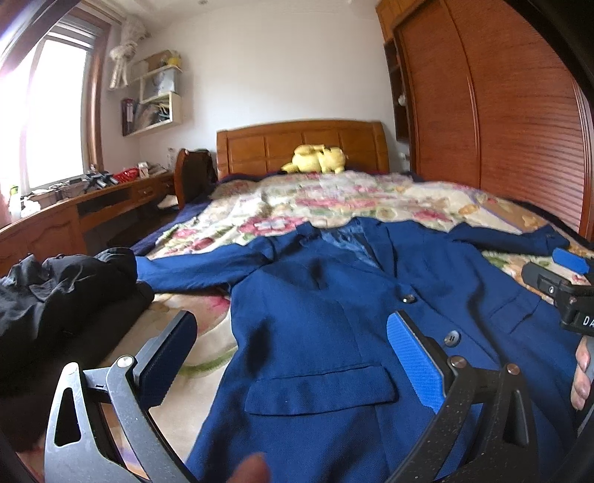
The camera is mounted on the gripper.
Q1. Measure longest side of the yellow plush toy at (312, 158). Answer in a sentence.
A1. It comes to about 38.5 centimetres.

